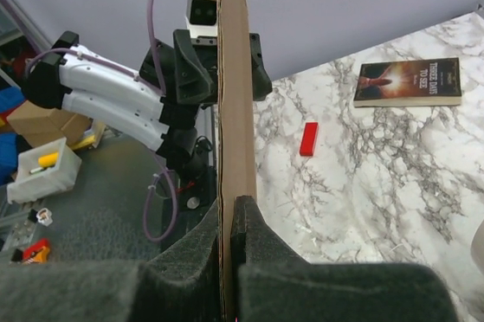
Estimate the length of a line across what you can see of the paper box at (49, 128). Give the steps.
Actual span ≈ 21.1 cm
Edge pixels: (7, 118), (81, 137)
Span in the image = √((81 - 7)² + (137 - 118)²) = 76 px
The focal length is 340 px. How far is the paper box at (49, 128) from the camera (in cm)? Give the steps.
Depth = focal length · actual span / span in the image = 340 · 21.1 / 76 = 94.4 cm
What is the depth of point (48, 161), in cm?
89.5
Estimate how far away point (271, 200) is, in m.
0.684
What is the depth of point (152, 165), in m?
0.869
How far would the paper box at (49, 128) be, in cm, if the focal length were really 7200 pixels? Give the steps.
Depth = focal length · actual span / span in the image = 7200 · 21.1 / 76 = 1998.9 cm
